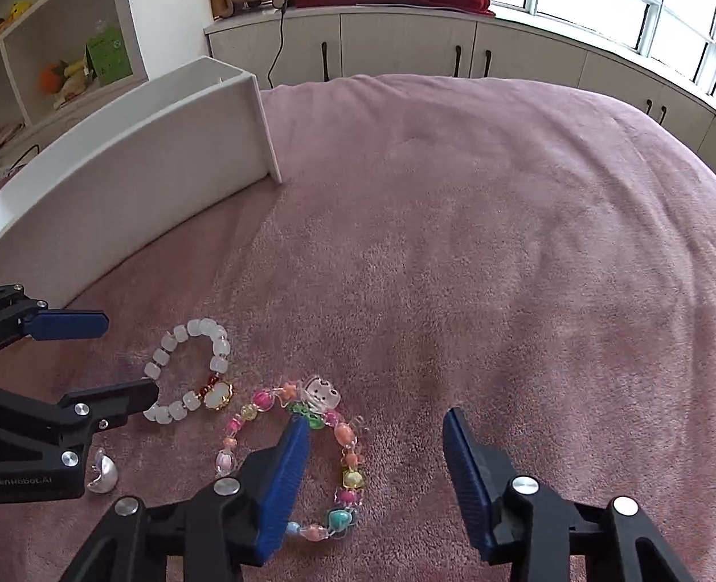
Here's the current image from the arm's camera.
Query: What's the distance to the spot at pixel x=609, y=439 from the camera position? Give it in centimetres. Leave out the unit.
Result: 13.0
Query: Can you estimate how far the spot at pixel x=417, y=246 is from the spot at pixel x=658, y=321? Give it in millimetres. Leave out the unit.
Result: 173
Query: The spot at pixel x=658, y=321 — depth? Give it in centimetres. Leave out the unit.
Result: 16.7
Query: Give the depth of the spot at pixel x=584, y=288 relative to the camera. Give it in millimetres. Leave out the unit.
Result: 189
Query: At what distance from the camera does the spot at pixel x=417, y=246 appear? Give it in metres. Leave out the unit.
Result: 0.218
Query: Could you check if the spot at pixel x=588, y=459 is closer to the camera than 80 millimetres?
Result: no
